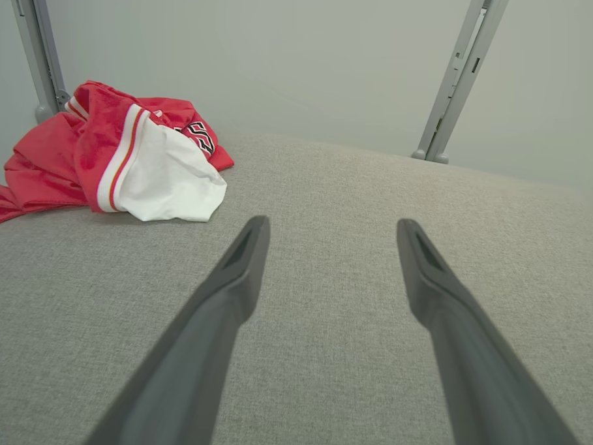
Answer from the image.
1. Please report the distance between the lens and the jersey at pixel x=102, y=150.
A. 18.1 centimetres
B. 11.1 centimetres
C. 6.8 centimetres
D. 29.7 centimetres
D. 29.7 centimetres
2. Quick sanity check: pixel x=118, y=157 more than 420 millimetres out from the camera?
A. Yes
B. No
B. No
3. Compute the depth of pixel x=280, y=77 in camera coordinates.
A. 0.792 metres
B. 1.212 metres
A. 0.792 metres
